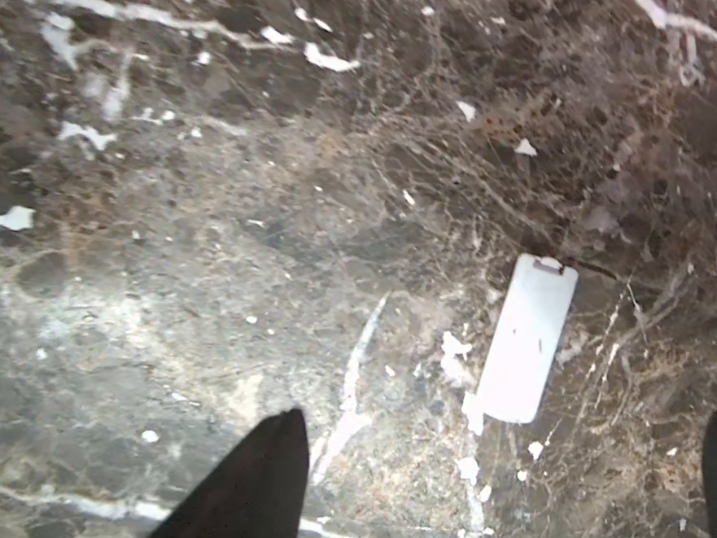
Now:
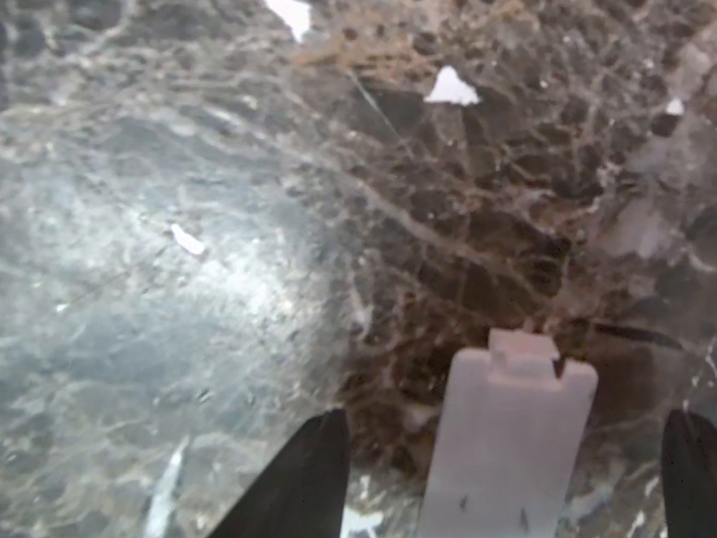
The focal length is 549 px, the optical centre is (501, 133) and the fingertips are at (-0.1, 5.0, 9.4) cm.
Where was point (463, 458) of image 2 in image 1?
[515, 308]
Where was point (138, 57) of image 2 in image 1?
[405, 120]
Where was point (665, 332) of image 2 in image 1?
[608, 269]
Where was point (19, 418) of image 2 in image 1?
[318, 271]
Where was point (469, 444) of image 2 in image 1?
[519, 301]
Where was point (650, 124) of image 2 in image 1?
[606, 173]
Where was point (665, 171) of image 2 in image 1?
[611, 194]
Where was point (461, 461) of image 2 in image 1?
[514, 309]
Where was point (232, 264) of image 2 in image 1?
[425, 211]
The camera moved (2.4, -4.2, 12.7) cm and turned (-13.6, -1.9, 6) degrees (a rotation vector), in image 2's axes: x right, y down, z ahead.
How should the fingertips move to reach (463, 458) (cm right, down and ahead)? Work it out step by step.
Match in image 1: (515, 308)
Lens distortion: small
With the camera's turn undone = (515, 308) rotated by (13.6, 1.9, -6) degrees = (543, 169)
Shift in y = 169 − 458 = -289 px
Pixels from centre = 169 − 133 = 36 px
Depth = (focal length × move down − pixels from centre × move ahead) ÷ shift = (549 × (-4.2) − 36 × 12.7) ÷ (-289) = (-2305.8 − 457.2) ÷ (-289) = -2763 ÷ (-289) = 9.6 cm
Right of the camera ≈ -0.7 cm
Down from the camera ≈ 5.3 cm
From the fingertips = (right, down, depth) − fingertips = (-0.7, 5.3, 9.6) − (-0.1, 5.0, 9.4) = (-0.6, 0.3, 0.2) cm
Between the fingers? yes
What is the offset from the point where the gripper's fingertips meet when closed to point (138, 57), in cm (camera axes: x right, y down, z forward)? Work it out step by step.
Match in image 1: (405, 120)
Lens distortion: small
With the camera's turn undone = (405, 120) rotated by (13.6, 1.9, -6) degrees = (413, -3)
Shift in x = 413 − 138 = 275 px
Pixels from centre = 413 − 501 = -88 px
Depth = (focal length × move right − pixels from centre × move ahead) ÷ shift = (549 × 2.4 − (-88) × 12.7) ÷ 275 = (1317.6 − (-1117.6)) ÷ 275 = 2435.2 ÷ 275 = 8.9 cm
Right of the camera = (x − centre x) × depth ÷ focal length = (138 − 501) × 8.9 ÷ 549 = -5.9 cm
Down from the camera = (y − centre y) × depth ÷ focal length = (57 − 133) × 8.9 ÷ 549 = -1.2 cm
From the fingertips = (right, down, depth) − fingertips = (-5.9, -1.2, 8.9) − (-0.1, 5.0, 9.4) = (-5.8, -6.2, -0.5) cm
Between the fingers? no
